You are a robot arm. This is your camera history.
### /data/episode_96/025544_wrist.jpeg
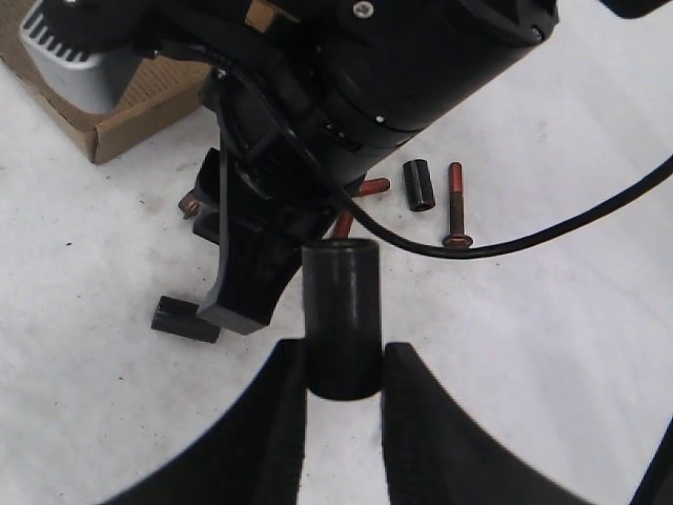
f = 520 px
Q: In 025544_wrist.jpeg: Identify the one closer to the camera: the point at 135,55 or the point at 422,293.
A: point at 135,55
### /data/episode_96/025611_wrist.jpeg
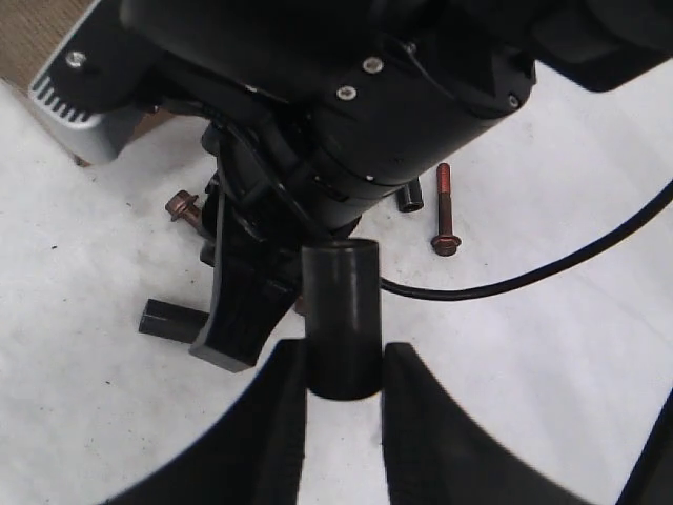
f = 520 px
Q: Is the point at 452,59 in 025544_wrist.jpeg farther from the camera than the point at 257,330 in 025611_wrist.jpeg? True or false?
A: false
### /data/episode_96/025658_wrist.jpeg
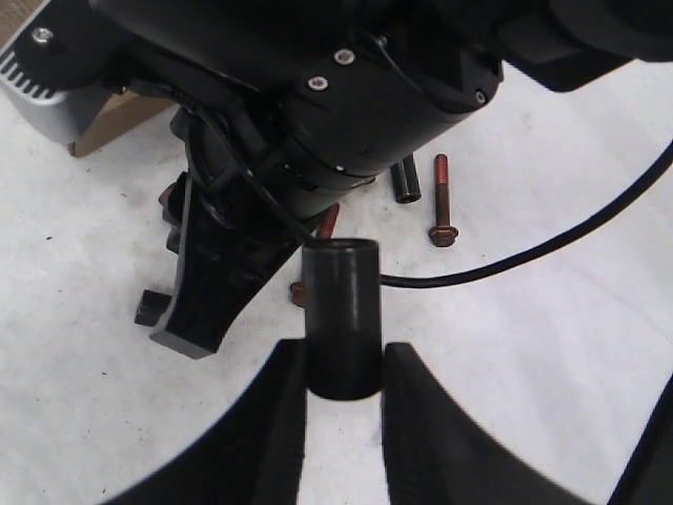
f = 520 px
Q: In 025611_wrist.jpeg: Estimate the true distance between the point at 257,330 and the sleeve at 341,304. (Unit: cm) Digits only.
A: 8.2
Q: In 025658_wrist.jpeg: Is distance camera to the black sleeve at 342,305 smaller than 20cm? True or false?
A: true
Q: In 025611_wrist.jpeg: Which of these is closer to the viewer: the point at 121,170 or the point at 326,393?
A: point at 326,393
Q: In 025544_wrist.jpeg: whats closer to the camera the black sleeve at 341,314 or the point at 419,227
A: black sleeve at 341,314
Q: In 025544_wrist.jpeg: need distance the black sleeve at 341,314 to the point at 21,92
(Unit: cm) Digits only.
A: 26.4
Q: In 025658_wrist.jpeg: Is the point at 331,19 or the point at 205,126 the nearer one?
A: point at 331,19
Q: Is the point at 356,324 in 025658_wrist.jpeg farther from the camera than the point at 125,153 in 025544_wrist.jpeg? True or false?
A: false
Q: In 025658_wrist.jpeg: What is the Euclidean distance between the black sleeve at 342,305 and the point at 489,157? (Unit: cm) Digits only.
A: 33.0
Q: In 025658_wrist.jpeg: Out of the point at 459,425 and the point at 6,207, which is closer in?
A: point at 459,425
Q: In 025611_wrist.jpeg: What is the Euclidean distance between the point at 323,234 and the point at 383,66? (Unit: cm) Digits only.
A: 7.5
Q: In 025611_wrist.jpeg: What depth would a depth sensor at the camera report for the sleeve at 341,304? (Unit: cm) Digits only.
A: 11.4
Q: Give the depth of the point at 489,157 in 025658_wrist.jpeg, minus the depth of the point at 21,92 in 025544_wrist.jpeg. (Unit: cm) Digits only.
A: 12.5
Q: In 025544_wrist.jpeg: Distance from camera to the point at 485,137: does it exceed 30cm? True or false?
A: true
